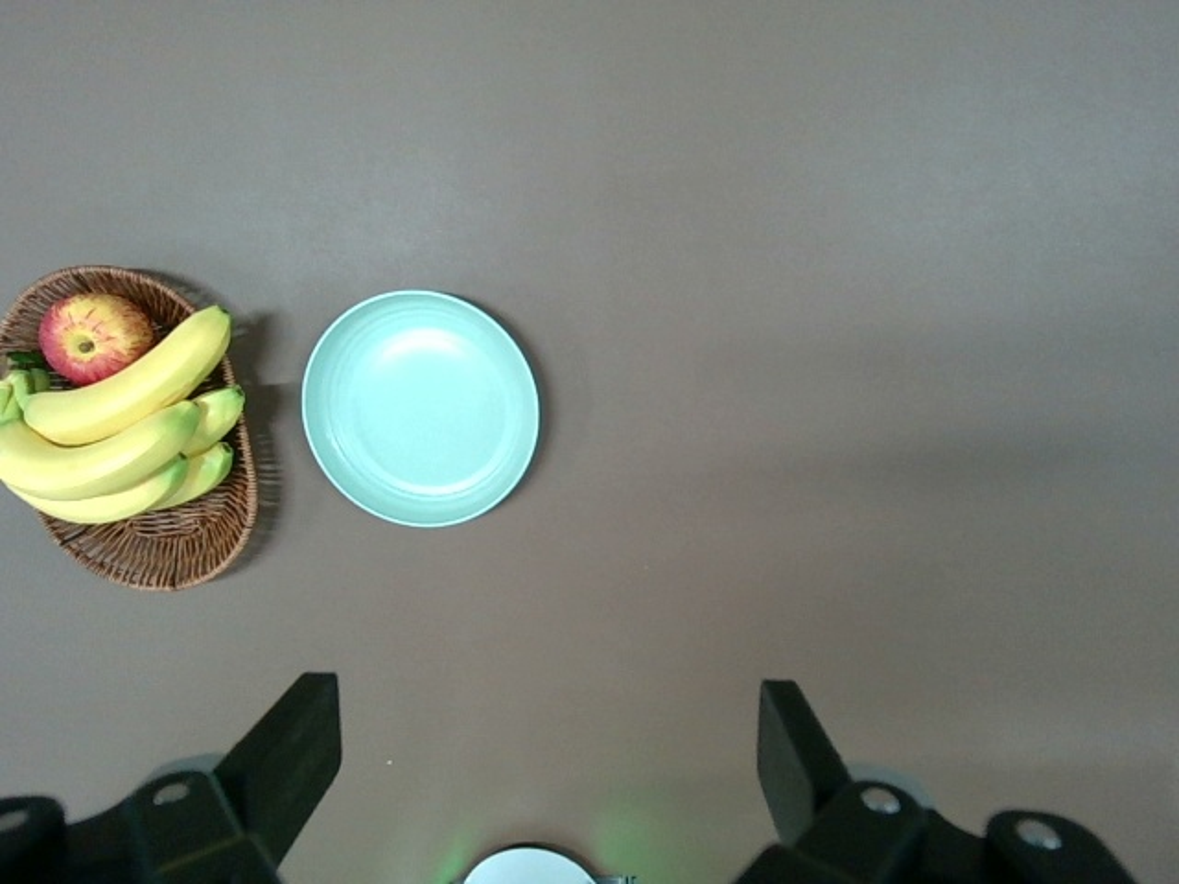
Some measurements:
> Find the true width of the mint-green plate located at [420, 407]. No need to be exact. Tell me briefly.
Something like 200 millimetres.
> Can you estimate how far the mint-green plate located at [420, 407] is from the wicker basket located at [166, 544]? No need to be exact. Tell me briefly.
Around 270 millimetres, point to point.
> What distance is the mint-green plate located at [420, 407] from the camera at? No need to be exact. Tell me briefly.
I'd estimate 610 millimetres.
